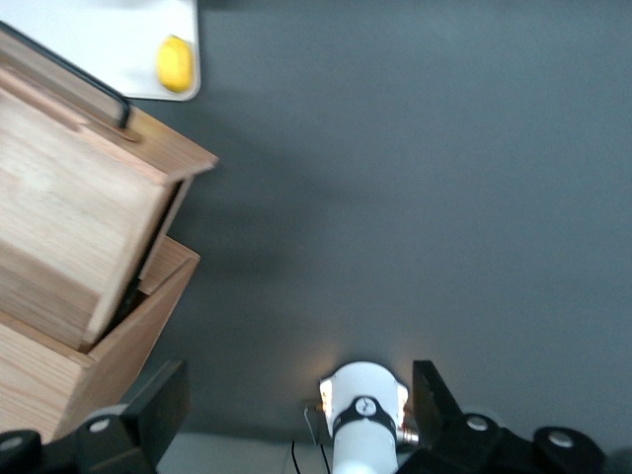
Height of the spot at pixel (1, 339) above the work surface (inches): 13.6
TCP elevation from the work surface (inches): 21.3
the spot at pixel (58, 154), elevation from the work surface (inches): 10.8
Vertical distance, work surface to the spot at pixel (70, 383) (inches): 13.7
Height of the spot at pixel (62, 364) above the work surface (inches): 13.7
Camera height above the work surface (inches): 26.1
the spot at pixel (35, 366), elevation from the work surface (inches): 13.7
